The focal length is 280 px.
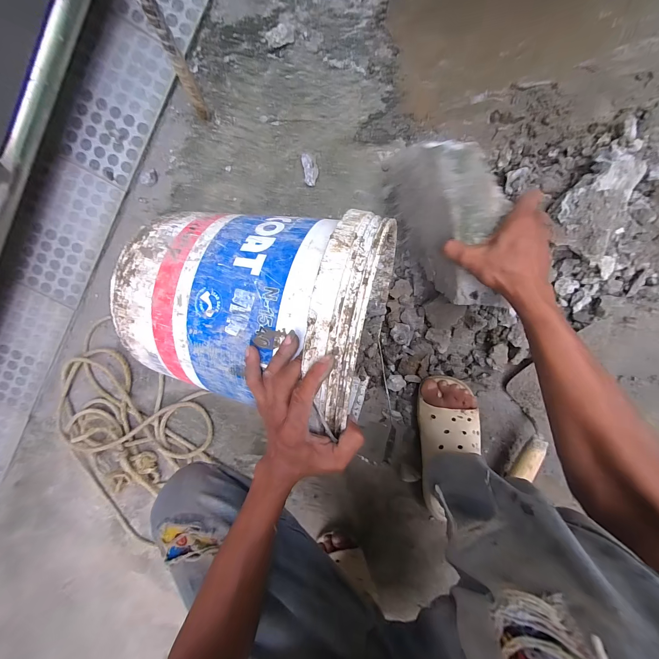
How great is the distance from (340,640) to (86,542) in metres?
0.810

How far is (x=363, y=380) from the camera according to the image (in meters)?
0.517

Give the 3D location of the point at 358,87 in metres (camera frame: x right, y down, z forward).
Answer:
(0.055, -0.460, 0.533)

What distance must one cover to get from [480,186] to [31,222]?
2.792 ft

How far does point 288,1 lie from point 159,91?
308 mm

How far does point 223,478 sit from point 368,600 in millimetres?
315

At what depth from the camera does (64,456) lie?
700mm

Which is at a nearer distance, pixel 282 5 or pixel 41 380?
pixel 282 5

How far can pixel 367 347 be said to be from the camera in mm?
528

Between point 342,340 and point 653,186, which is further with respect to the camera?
point 653,186

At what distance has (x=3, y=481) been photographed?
0.735 meters

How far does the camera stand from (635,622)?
0.404 feet

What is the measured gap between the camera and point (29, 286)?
636 millimetres

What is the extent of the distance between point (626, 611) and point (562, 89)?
2.344ft

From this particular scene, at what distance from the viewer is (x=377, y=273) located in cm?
49.9

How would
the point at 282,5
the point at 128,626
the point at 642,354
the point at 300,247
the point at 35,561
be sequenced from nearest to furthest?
the point at 300,247 < the point at 642,354 < the point at 282,5 < the point at 128,626 < the point at 35,561

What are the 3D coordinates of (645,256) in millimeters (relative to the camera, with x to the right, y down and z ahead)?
(504, -117, 447)

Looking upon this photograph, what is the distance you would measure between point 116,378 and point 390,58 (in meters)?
0.883

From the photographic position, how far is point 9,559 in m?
0.784

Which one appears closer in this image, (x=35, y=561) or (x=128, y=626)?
(x=128, y=626)

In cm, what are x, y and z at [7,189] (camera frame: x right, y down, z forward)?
(-58.0, -25.3, 50.5)

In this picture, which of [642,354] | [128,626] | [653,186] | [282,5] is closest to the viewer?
[653,186]

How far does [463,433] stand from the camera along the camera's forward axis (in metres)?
0.481
